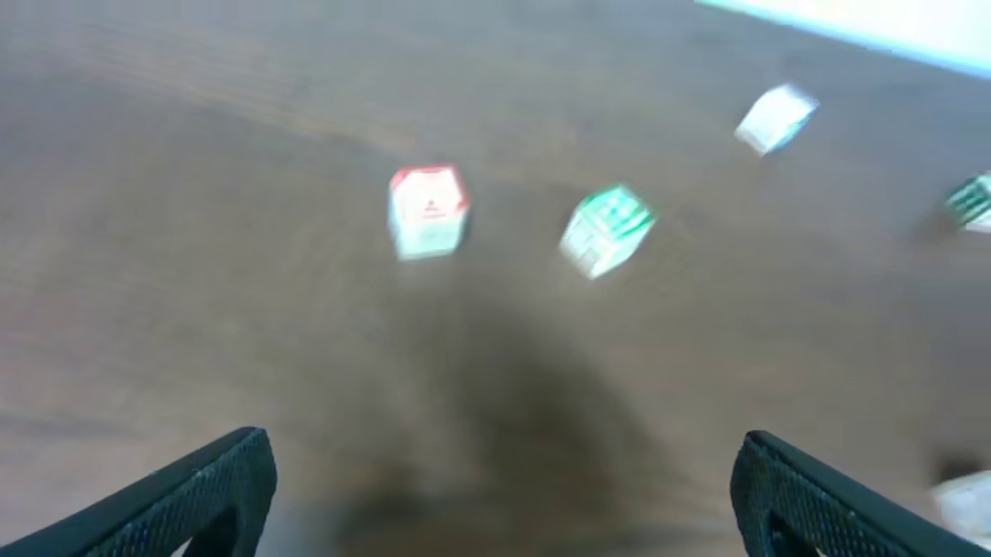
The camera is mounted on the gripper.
- how much do i slide the jaws over and up or down so they're lined up on the block @ 428,195
Measure in mm. Number only. Positive means right and up.
= (-34, +2)
- How far away does the block @ 428,195 sit from the point where this was shot? Measure in mm. Number only.
= 240
